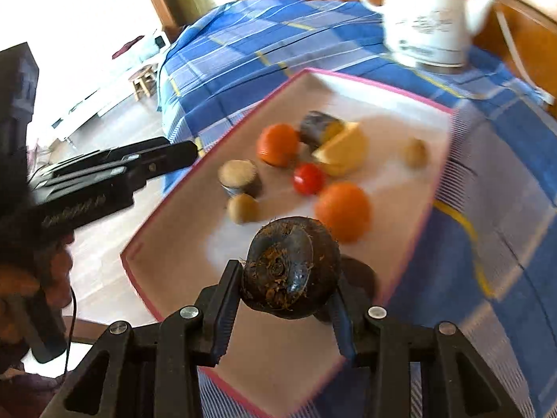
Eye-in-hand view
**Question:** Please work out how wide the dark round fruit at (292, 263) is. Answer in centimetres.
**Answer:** 4.1 centimetres

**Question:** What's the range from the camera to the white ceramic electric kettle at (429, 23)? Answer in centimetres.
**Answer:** 21.9 centimetres

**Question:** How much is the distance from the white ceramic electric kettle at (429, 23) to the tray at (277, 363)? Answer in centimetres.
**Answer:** 41.4 centimetres

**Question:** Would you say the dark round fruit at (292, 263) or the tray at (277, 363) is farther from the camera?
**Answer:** the tray

